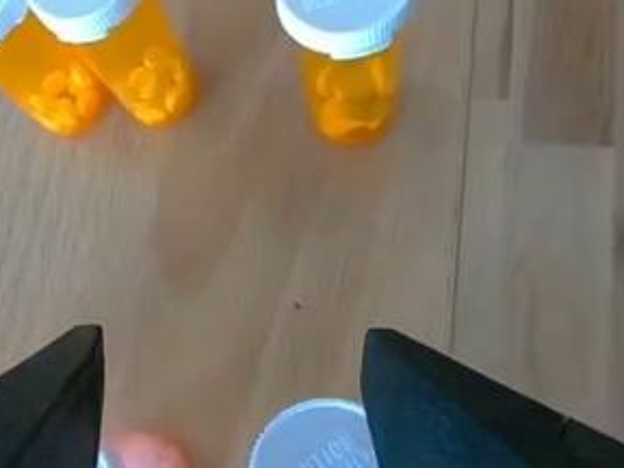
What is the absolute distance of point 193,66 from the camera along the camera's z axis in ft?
0.652

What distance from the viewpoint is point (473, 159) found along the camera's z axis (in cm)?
33.8

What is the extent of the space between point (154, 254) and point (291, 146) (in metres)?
0.047

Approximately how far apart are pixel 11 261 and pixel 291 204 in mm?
81

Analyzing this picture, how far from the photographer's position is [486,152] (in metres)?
0.339

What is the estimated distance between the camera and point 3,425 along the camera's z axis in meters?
0.067

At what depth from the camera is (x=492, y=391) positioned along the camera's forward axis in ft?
0.289

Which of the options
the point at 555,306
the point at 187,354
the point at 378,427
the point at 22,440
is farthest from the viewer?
the point at 555,306

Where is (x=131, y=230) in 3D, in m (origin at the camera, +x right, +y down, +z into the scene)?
(-0.050, -0.001, 0.188)

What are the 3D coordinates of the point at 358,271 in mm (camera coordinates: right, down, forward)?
(11, 9, 181)

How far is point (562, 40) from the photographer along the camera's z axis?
0.349 meters

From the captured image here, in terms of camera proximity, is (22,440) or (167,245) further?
(167,245)

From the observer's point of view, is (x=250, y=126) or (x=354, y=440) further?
(x=250, y=126)

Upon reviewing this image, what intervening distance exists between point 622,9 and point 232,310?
0.862ft

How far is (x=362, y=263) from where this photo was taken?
0.181m

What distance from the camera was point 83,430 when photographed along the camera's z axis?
0.081 m

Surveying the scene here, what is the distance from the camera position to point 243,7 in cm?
20.2

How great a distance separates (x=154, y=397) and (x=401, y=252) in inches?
2.85

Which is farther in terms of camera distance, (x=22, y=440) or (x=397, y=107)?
(x=397, y=107)

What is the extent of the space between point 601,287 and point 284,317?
7.45 inches

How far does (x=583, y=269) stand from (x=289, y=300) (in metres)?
0.186

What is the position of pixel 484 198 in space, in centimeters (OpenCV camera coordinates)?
(7.5, -1.6, 33.4)

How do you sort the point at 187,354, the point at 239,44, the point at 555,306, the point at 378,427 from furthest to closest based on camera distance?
the point at 555,306, the point at 239,44, the point at 187,354, the point at 378,427
